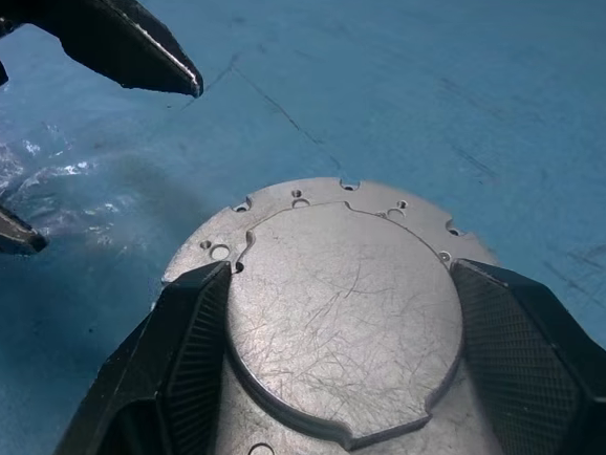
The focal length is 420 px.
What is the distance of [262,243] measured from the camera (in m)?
0.105

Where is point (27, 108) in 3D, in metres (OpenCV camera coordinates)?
(-0.155, -0.067, 0.227)

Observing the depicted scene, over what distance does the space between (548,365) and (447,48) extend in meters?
0.235

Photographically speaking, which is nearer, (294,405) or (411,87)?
(294,405)

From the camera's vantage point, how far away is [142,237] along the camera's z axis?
0.166 metres

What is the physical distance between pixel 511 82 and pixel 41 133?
25.6cm

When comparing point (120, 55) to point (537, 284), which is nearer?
point (537, 284)

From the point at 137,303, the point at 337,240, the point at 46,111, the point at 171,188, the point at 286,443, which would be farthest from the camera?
the point at 46,111

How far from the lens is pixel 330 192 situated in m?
0.125

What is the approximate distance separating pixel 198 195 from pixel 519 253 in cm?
13.3

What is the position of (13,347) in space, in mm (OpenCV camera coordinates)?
(-98, 41, 136)

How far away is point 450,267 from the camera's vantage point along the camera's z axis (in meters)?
0.107

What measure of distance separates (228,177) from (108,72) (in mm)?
73

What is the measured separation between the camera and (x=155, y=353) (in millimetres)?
65

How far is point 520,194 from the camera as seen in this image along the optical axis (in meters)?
0.178

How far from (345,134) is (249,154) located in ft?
0.161

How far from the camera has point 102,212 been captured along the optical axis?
6.94 inches

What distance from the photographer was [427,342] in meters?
0.088

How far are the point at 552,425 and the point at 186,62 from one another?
0.368ft

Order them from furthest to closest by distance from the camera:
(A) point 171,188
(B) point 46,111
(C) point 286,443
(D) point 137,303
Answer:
1. (B) point 46,111
2. (A) point 171,188
3. (D) point 137,303
4. (C) point 286,443

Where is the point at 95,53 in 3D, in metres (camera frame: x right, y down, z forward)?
(-0.062, -0.052, 0.121)

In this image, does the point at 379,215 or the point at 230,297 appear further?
the point at 379,215

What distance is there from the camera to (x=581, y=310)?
0.143 metres
